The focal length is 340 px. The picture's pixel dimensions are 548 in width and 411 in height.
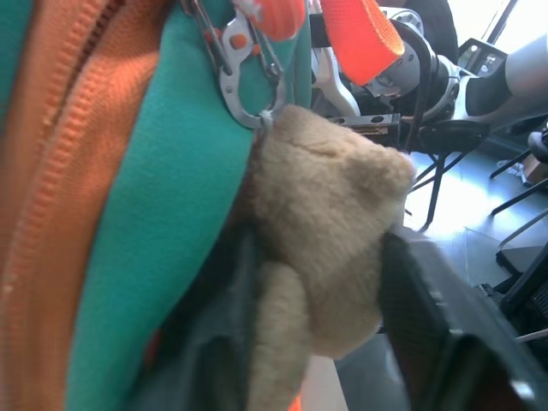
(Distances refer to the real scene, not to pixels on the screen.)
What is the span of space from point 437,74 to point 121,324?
12.21 inches

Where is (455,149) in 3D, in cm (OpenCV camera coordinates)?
(17.1, -5.5, 31.7)

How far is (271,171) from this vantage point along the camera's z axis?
83mm

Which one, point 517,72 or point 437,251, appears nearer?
point 437,251

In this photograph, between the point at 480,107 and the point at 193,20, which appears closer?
the point at 193,20

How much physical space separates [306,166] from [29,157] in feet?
0.186

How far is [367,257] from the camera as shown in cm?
8.4

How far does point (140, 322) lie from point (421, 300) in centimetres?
5.4

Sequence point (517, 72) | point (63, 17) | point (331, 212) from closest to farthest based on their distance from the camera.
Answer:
1. point (63, 17)
2. point (331, 212)
3. point (517, 72)

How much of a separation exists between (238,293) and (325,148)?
0.133 ft

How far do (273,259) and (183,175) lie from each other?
0.034m

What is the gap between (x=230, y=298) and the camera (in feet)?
0.218

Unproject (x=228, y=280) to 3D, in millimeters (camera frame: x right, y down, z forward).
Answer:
(-10, 15, 71)

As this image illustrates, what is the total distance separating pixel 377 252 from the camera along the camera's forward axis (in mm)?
85

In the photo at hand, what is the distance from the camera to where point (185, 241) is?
62mm

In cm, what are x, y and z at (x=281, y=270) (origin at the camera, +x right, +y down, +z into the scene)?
(0.2, 1.5, 8.2)

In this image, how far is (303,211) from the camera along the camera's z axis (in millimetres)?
80

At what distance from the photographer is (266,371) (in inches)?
2.89

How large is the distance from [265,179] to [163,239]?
0.103 ft

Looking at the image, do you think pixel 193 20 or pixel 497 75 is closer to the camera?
pixel 193 20

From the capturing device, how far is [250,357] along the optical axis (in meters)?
0.071

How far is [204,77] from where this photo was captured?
6.4 cm

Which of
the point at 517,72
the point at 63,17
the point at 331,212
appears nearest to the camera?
the point at 63,17
